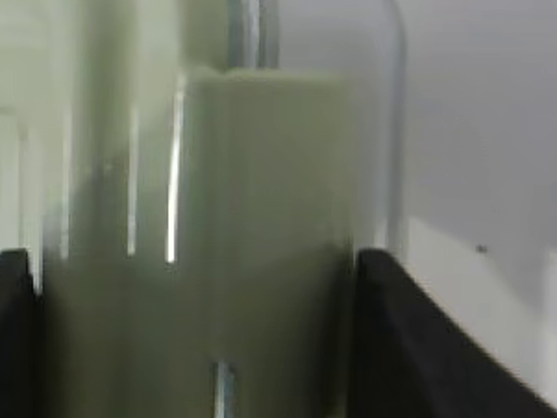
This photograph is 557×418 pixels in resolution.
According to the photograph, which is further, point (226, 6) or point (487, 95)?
point (487, 95)

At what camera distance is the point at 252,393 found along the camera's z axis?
98mm

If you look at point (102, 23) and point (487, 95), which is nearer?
point (102, 23)

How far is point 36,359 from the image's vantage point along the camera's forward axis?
0.11 meters

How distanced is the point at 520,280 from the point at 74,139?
0.08 meters

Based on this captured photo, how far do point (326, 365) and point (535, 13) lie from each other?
64 millimetres

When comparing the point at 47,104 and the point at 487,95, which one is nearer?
the point at 47,104

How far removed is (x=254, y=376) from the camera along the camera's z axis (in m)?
0.10

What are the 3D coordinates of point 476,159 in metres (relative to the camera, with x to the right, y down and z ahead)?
(0.031, -0.008, 0.146)

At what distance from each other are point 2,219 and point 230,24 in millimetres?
41

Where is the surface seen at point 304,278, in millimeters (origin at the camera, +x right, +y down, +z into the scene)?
(3, 8, 101)

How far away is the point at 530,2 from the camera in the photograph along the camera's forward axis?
0.14 metres

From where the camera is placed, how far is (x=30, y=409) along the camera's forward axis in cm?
10.5

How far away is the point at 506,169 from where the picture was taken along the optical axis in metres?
0.14

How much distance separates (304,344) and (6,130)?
0.04 metres

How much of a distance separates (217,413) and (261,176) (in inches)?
0.98

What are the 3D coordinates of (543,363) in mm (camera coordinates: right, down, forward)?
(39, 22, 142)

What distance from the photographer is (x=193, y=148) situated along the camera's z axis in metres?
0.09

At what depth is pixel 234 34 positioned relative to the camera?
0.10m

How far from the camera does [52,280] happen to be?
103mm
